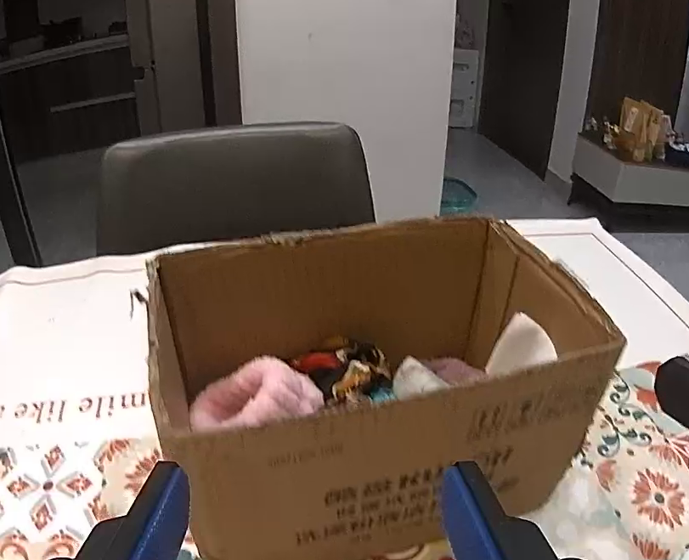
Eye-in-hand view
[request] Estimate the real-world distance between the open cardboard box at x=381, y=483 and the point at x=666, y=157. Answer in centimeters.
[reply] roughly 263.3 centimeters
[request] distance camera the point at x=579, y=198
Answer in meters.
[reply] roughly 2.563 meters
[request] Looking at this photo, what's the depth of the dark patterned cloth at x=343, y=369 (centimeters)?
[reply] roughly 33.8 centimeters
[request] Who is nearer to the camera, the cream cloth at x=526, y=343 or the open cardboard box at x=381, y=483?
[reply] the open cardboard box
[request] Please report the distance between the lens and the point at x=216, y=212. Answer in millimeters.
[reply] roughly 672 millimeters
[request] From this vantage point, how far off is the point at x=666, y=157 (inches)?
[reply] roughly 86.8 inches
